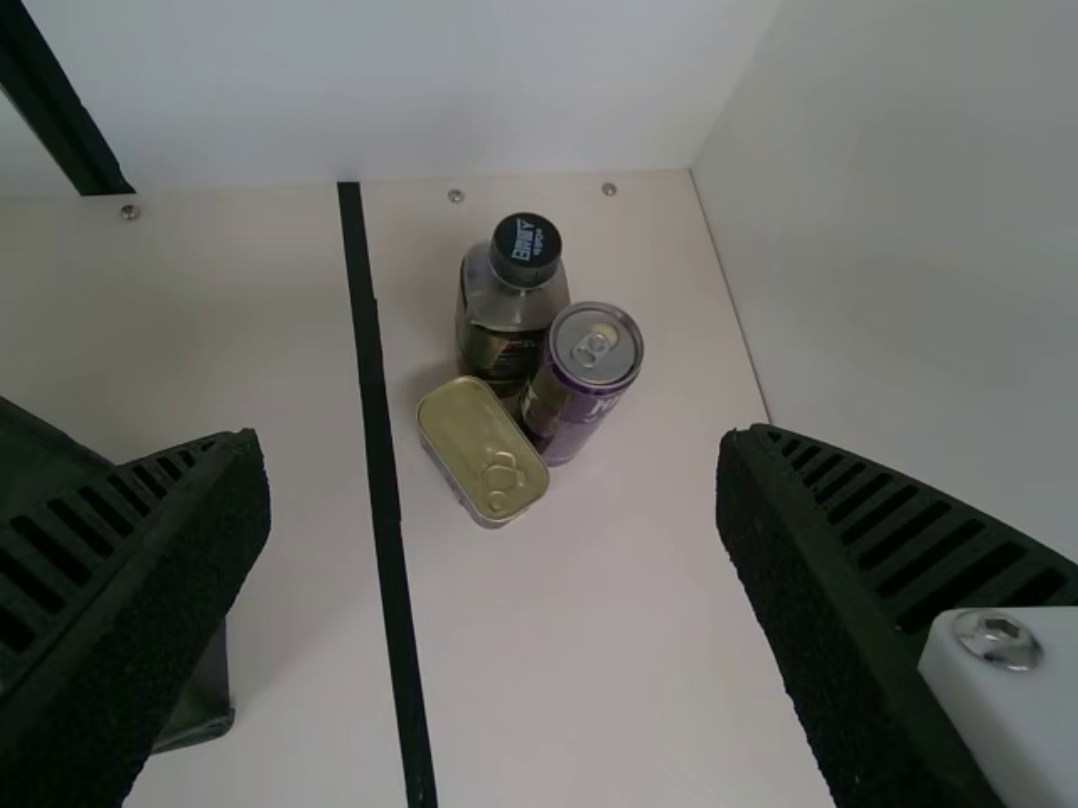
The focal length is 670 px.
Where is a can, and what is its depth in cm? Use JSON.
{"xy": [593, 345], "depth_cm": 36.8}
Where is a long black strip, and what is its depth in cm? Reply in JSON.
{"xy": [357, 261], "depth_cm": 53.2}
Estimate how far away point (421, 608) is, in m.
0.443
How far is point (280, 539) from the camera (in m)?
0.444
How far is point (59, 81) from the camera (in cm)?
42.3
